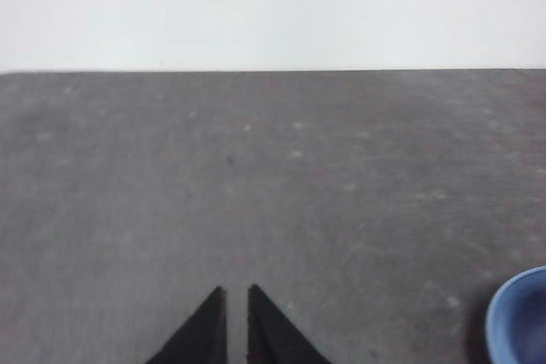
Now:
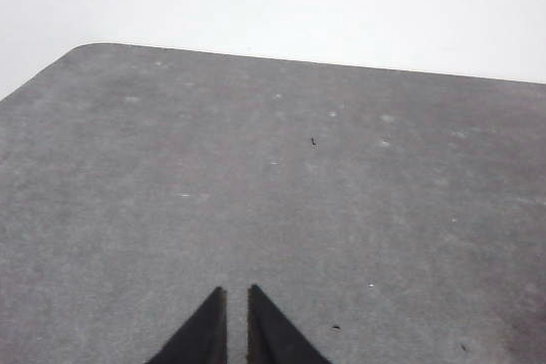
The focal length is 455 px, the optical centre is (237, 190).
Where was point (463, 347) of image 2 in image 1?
[372, 354]
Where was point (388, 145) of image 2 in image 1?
[300, 155]
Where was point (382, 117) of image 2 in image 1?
[293, 125]
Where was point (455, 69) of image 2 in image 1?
[358, 65]
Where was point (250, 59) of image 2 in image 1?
[164, 75]
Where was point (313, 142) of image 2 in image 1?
[230, 161]
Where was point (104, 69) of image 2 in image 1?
[11, 104]
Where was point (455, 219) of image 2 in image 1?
[362, 225]
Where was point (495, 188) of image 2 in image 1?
[396, 187]
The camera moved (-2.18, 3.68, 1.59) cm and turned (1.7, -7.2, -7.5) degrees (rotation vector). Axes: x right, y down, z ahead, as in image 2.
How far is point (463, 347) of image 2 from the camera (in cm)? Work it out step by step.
Same point in image 1: (372, 354)
Lens distortion: small
With the camera's turn undone = (372, 354) rotated by (-1.7, 7.2, 7.5) degrees = (414, 398)
Parallax in y = 398 - 347 = 51 px
Pixels from centre = 398 - 190 = 208 px
Depth = (focal length * move down - pixels from centre * move ahead) / parallax = (455 * 3.68 - 208 * 1.59) / 51 = (1674.4 - 330.72) / 51 = 1343.68 / 51 = 26.3 cm
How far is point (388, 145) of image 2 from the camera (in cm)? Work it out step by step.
Same point in image 1: (300, 155)
Lens distortion: small
With the camera's turn undone = (300, 155) rotated by (-1.7, 7.2, 7.5) degrees = (363, 180)
Parallax in y = 180 - 145 = 35 px
Pixels from centre = 180 - 190 = -10 px
Depth = (focal length * move down - pixels from centre * move ahead) / parallax = (455 * 3.68 - (-10) * 1.59) / 35 = (1674.4 - (-15.9)) / 35 = 1690.3 / 35 = 48.3 cm
